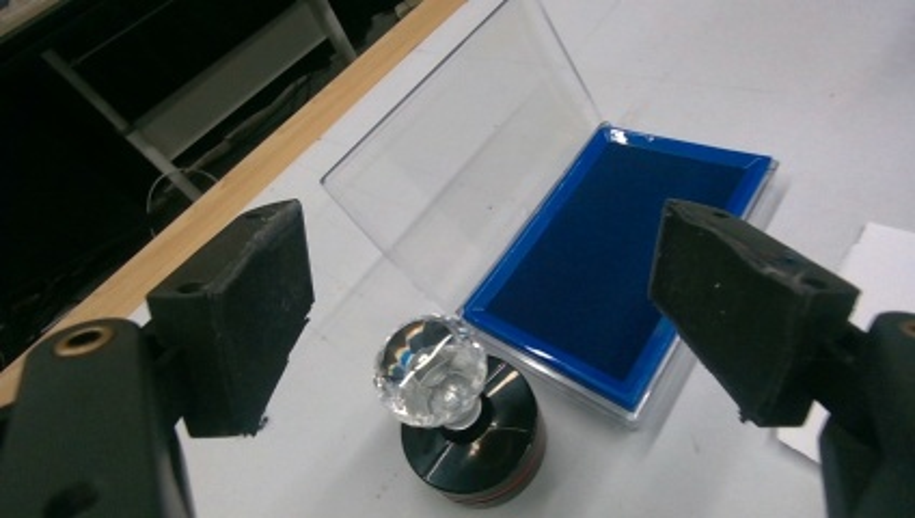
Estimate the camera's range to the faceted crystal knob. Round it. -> approximately 5 inches
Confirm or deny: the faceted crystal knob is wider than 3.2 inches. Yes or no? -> no
